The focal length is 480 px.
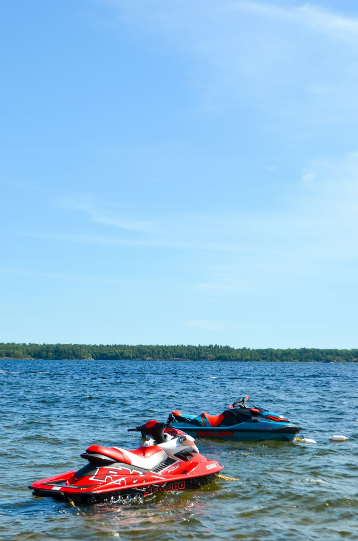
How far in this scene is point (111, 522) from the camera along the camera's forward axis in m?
8.10

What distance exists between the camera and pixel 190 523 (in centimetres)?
823

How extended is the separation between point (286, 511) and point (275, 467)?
11.4 feet

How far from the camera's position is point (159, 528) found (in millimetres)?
7988

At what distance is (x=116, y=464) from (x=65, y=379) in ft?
143

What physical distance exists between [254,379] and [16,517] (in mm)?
49830

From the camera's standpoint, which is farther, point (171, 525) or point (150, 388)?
point (150, 388)

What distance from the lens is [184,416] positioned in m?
16.3

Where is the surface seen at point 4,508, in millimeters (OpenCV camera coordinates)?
(-3217, 4379, 8805)

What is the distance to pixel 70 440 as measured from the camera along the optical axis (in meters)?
14.6

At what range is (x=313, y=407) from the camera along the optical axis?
25.1 m

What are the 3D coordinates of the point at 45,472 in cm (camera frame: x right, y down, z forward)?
(-313, 472, 1120)

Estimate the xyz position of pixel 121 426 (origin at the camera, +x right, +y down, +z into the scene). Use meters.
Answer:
(-2.09, 5.72, 17.48)

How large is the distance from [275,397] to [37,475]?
22094 mm

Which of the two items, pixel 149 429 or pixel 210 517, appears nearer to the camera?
pixel 210 517

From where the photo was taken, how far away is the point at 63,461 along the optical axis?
12.0 metres

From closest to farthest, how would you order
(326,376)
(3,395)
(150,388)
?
(3,395) < (150,388) < (326,376)

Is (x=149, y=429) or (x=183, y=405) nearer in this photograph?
(x=149, y=429)

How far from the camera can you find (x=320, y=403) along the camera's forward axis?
26984 millimetres

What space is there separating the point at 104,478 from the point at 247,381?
4548cm

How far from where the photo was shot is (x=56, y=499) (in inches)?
345

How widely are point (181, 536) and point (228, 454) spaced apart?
20.8ft

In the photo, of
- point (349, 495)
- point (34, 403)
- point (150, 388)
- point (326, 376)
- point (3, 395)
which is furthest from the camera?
point (326, 376)
